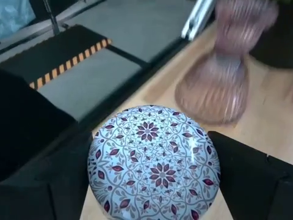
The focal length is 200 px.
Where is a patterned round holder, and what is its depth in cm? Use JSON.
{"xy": [154, 158], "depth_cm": 8.6}
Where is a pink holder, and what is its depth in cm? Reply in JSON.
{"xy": [223, 80], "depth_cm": 16.2}
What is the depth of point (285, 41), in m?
0.198
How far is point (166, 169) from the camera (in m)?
0.084
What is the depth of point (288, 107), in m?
0.192
